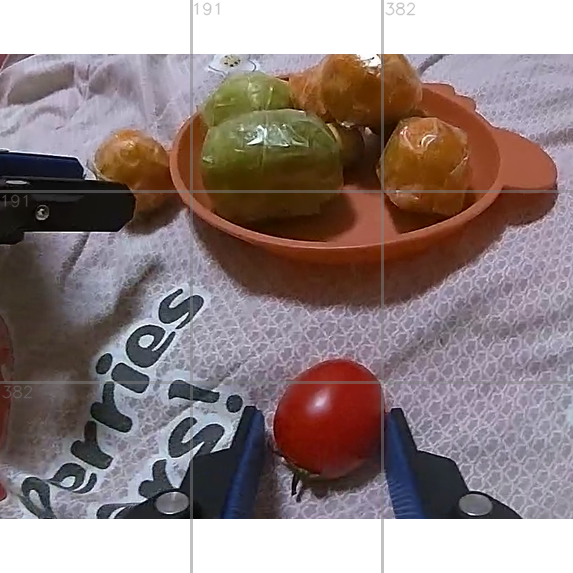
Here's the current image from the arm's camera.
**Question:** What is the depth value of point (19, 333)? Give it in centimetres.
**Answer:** 16.2

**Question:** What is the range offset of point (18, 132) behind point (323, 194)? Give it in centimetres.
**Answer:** 12.8

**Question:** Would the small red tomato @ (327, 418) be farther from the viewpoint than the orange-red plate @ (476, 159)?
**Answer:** No.

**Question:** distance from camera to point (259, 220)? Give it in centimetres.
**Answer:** 16.4

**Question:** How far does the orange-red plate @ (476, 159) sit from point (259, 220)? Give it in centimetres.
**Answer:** 9.0

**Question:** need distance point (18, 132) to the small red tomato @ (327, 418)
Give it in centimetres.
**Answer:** 32.9

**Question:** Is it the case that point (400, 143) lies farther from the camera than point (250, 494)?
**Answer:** Yes.

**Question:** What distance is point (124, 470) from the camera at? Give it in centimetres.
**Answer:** 12.4

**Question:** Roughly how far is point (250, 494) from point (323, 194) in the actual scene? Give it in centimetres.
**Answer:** 10.6

